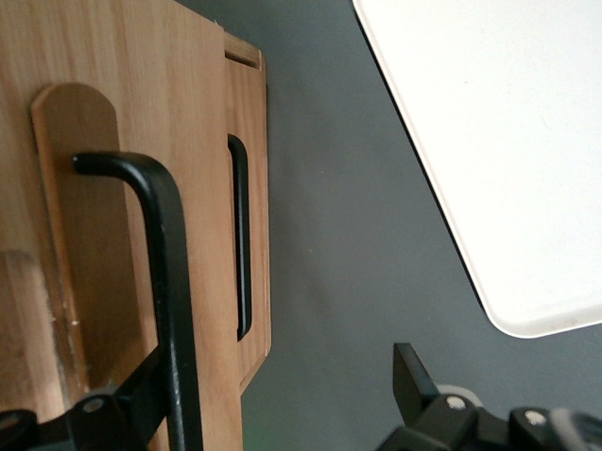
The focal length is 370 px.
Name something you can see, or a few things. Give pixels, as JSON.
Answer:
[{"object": "black wire handle", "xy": [167, 282]}]

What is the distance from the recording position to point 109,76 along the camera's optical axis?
0.148m

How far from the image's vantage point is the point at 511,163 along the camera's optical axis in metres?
0.324

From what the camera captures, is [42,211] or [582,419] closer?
[582,419]

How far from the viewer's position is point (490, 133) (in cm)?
32.3

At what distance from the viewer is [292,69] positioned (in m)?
0.365

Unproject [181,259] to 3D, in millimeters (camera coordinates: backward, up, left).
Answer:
(-123, -12, 40)

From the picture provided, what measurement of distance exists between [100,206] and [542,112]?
0.343 metres

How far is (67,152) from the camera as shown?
0.127m

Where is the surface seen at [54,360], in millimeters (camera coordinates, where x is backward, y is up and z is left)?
(-122, -46, 83)

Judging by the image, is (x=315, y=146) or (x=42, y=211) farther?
(x=315, y=146)

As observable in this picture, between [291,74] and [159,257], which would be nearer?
[159,257]

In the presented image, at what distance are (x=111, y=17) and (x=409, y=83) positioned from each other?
0.261 metres

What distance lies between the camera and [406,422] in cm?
12.1

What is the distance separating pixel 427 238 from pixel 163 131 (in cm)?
27.7

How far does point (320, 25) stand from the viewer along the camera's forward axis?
0.346 m

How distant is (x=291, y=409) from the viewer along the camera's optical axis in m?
0.472

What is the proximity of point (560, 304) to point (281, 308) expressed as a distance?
28.9cm
